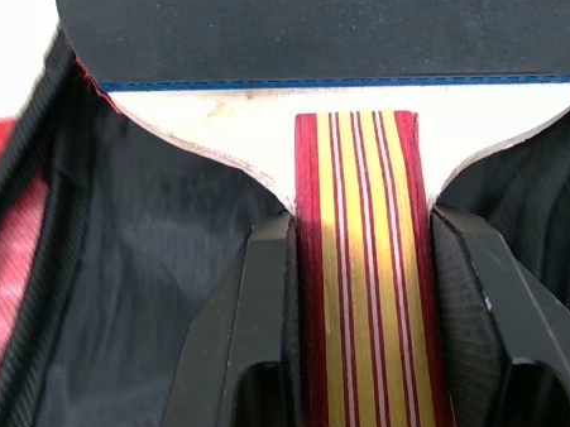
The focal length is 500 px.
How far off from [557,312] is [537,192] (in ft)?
0.17

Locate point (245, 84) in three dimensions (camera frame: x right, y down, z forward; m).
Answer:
(-0.008, -0.028, 0.106)

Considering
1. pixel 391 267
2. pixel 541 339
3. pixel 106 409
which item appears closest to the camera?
pixel 541 339

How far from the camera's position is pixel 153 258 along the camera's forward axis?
0.438ft

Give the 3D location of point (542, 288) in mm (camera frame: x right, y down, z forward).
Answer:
(35, 10, 66)

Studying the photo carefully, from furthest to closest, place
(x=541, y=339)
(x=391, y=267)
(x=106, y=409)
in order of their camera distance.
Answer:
(x=106, y=409)
(x=391, y=267)
(x=541, y=339)

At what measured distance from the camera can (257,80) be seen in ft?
0.35

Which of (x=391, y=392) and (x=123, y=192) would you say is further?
(x=123, y=192)

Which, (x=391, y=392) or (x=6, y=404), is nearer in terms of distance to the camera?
(x=391, y=392)

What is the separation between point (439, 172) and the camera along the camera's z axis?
0.10 meters

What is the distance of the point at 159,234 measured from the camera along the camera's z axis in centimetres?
13.1

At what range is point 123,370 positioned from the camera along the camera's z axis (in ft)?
0.41

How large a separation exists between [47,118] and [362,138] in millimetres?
85

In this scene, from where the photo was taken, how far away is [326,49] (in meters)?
0.11

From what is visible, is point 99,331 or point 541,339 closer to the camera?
point 541,339

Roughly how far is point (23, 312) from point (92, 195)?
35 mm

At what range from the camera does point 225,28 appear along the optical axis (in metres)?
0.11

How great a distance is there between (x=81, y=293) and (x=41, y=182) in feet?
0.11

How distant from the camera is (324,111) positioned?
0.339ft

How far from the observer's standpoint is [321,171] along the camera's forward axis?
0.310ft

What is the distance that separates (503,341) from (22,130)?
13.5cm

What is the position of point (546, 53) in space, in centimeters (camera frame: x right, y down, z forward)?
(5.8, -3.6, 10.5)

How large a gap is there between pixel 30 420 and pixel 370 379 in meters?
0.09
